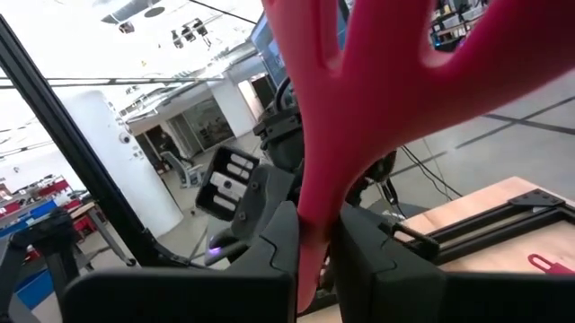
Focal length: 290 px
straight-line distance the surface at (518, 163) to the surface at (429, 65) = 2.698 m
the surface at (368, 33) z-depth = 0.062 m
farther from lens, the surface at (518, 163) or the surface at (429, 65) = the surface at (518, 163)
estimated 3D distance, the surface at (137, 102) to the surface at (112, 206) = 4.690 m
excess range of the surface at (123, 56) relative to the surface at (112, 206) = 3.425 m
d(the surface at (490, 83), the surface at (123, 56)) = 4.736 m
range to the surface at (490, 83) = 0.061 m
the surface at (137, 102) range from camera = 4.607 m
